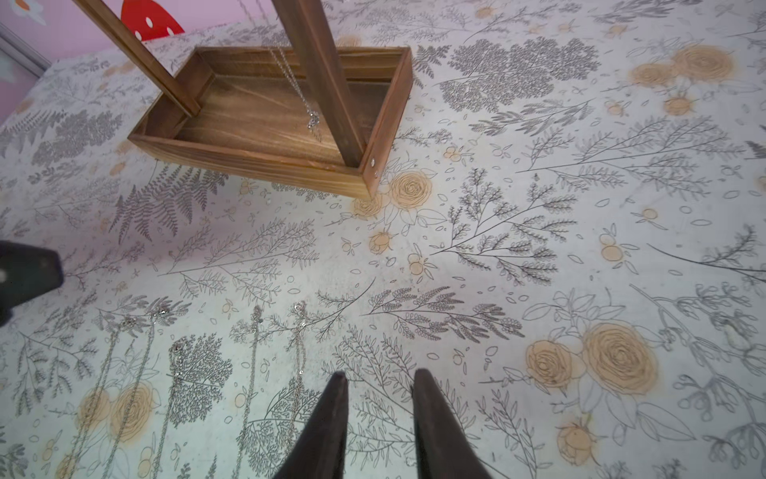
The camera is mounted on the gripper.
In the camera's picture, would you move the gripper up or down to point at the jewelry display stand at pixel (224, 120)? up
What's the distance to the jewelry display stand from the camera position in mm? 313 mm
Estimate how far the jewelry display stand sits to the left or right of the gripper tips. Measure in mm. 181 mm to the left
